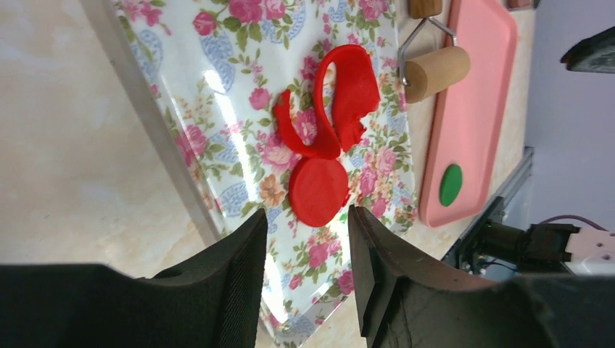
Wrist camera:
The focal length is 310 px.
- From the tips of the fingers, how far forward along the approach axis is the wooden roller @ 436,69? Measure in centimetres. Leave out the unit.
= 18.0
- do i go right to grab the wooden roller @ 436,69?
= yes
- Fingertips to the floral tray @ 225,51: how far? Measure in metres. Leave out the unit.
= 0.112
